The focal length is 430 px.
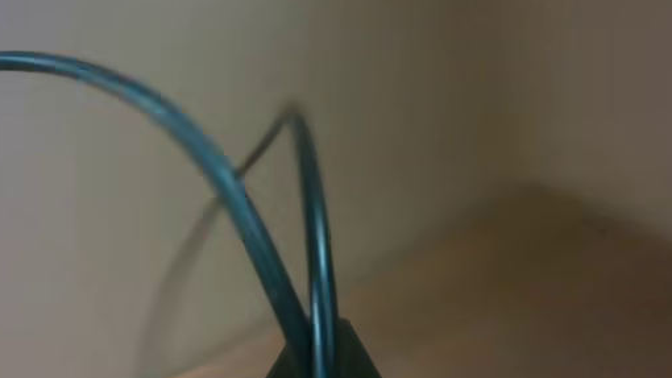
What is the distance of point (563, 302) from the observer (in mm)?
457

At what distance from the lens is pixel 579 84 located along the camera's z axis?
1.566 ft

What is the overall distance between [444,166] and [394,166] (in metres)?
0.079

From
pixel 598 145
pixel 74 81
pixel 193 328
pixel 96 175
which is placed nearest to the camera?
pixel 74 81

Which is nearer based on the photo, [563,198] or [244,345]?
[244,345]

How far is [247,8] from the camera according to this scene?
0.414 meters

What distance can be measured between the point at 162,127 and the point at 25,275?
207 mm

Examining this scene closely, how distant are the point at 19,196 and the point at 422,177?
45.3 cm

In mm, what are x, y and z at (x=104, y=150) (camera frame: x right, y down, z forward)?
(-227, -38, 411)

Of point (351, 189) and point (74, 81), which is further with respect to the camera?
point (351, 189)

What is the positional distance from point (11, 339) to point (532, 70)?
0.667 metres

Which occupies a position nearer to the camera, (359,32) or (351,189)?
(359,32)

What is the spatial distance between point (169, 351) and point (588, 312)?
0.475m

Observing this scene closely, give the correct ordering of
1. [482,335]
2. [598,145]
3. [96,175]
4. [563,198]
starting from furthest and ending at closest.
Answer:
[563,198] > [598,145] > [482,335] > [96,175]

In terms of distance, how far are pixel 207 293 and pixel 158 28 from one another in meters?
0.302

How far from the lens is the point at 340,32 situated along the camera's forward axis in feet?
1.504

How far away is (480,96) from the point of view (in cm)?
56.3

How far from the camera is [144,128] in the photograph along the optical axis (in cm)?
41.7

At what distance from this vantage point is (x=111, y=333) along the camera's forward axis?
486 millimetres

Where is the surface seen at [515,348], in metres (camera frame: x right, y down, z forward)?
(0.179, 0.159, 0.431)

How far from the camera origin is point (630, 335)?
16.03 inches

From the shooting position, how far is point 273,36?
0.433 metres

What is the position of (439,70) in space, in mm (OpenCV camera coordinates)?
(126, -146, 523)
